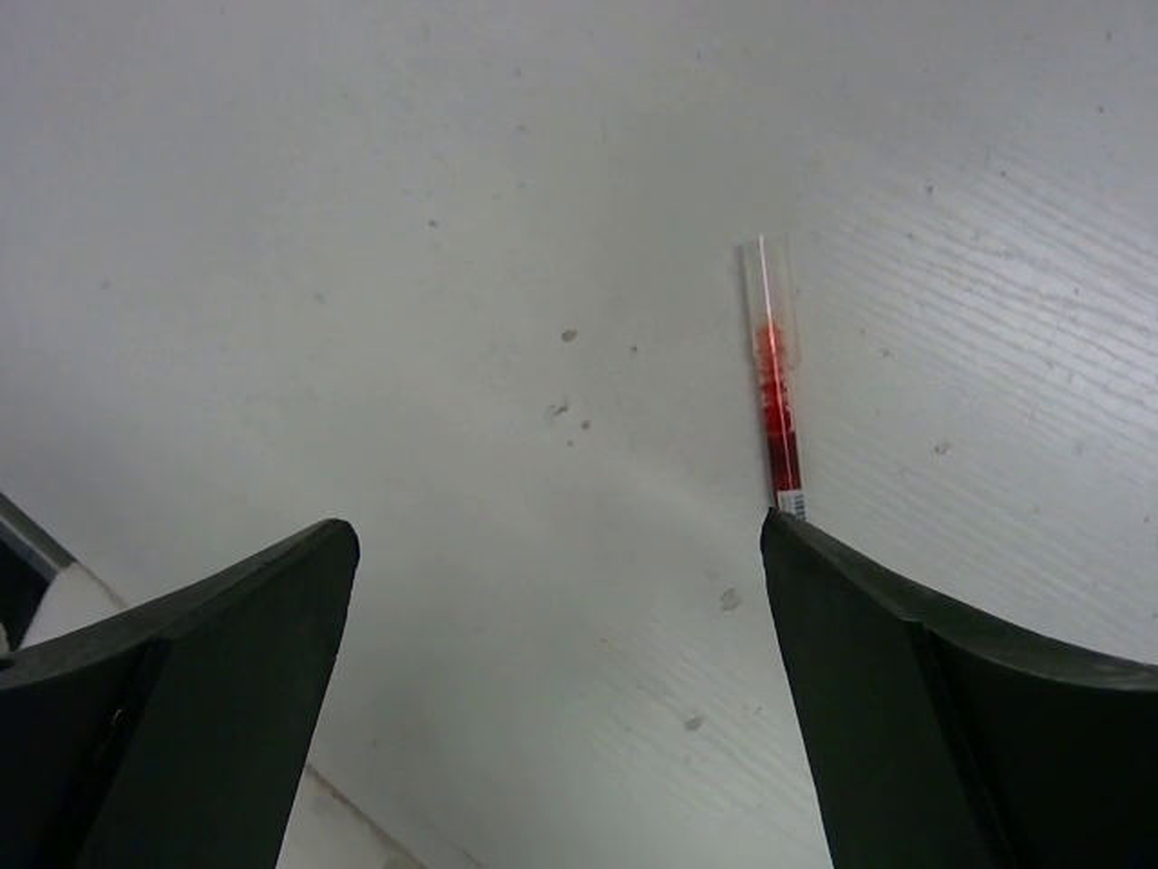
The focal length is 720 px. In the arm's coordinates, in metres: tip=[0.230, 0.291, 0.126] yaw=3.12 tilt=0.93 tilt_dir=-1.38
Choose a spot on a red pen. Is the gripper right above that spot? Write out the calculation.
Red pen: pixel (766, 257)
Going straight down, the gripper lands at: (650, 502)
Offset right in the picture: about 0.041 m
Offset up in the picture: about 0.081 m
Picture right, in the arm's axes = (cos(yaw), sin(yaw)) = (cos(3.12), sin(3.12)) = (-1.000, 0.022)
Picture up, in the arm's axes = (-sin(yaw), cos(yaw)) = (-0.022, -1.000)
Move = offset right * picture right + offset up * picture up = 0.041 * (-1.000, 0.022) + 0.081 * (-0.022, -1.000) = (-0.043, -0.080) m
New position = tip + move = (0.230, 0.291) + (-0.043, -0.080) = (0.187, 0.211) m
Length of the move = sqrt((-0.043)^2 + (-0.080)^2) = 0.091 m
Lined up (within 0.02 m)? 0.091 >= 0.02, so no
